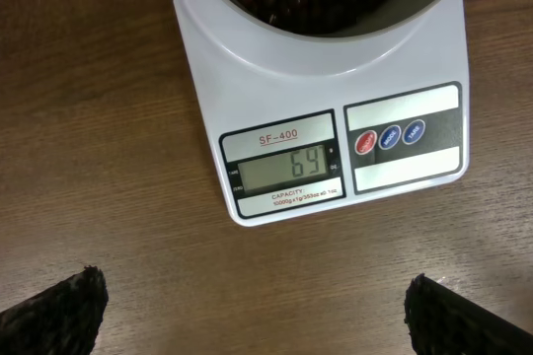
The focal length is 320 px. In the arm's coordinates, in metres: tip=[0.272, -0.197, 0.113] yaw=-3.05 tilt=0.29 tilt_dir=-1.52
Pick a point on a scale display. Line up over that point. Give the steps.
Scale display: pixel (286, 171)
Where the gripper would land: (259, 204)
Error right in the picture ~ 0.016 m
Error up in the picture ~ 0.022 m
Picture right, in the arm's axes = (cos(yaw), sin(yaw)) = (cos(-3.05), sin(-3.05)) = (-0.996, -0.091)
Picture up, in the arm's axes = (-sin(yaw), cos(yaw)) = (0.091, -0.996)
Move = error right * picture right + error up * picture up = 0.016 * (-0.996, -0.091) + 0.022 * (0.091, -0.996) = (-0.014, -0.023) m
New position = tip + move = (0.272, -0.197) + (-0.014, -0.023) = (0.258, -0.220) m
Length of the move = sqrt((-0.014)**2 + (-0.023)**2) = 0.027 m
Lined up before moving (within 0.02 m)? 0.027 >= 0.02, so no
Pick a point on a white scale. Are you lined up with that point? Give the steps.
White scale: pixel (242, 59)
Where the gripper would land: (259, 204)
Error right in the picture ~ -0.010 m
Error up in the picture ~ 0.083 m
Picture right, in the arm's axes = (cos(yaw), sin(yaw)) = (cos(-3.05), sin(-3.05)) = (-0.996, -0.091)
Picture up, in the arm's axes = (-sin(yaw), cos(yaw)) = (0.091, -0.996)
Move = error right * picture right + error up * picture up = -0.010 * (-0.996, -0.091) + 0.083 * (0.091, -0.996) = (0.018, -0.082) m
New position = tip + move = (0.272, -0.197) + (0.018, -0.082) = (0.290, -0.279) m
Length of the move = sqrt(0.018**2 + (-0.082)**2) = 0.084 m
Lined up (within 0.02 m)? 0.084 >= 0.02, so no
